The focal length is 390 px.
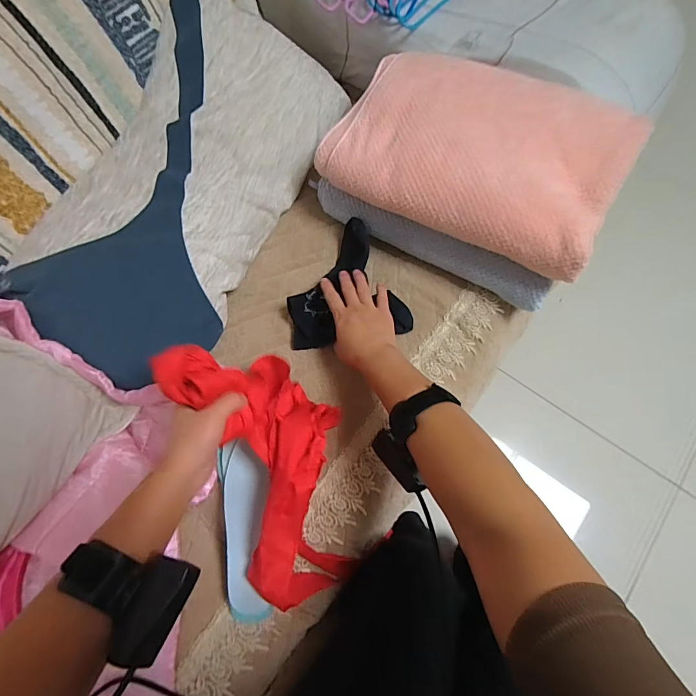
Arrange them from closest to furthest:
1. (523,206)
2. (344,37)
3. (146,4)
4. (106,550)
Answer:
(106,550) < (523,206) < (146,4) < (344,37)

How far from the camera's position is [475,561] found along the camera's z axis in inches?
11.21

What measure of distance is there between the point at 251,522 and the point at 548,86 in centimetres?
63.3

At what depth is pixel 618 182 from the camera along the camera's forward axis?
0.433 m

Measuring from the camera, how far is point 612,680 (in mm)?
189

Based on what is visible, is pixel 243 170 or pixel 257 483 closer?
pixel 257 483

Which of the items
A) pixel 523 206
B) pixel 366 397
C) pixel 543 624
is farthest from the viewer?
pixel 366 397

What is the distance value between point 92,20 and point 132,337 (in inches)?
16.87

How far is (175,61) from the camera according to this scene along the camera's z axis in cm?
56.3

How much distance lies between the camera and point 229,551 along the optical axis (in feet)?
1.413

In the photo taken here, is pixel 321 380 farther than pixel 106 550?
Yes

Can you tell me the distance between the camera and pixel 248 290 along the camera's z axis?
57.2 cm

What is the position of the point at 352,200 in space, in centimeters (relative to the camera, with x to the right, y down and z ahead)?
(0.6, -21.0, 55.0)

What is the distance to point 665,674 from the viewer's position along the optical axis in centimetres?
20.1

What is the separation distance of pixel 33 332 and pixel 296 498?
38.1 centimetres

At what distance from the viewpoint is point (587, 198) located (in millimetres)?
437

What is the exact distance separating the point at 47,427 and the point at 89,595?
0.243 meters

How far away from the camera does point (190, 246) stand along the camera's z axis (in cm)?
51.1

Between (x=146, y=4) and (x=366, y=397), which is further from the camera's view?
(x=146, y=4)

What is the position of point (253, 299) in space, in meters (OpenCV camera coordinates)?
(-0.138, -0.070, 0.566)

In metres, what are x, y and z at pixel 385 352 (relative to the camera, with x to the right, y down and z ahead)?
(0.041, 0.005, 0.431)

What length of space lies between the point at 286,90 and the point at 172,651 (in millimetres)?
745

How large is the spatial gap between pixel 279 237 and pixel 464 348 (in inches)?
12.86
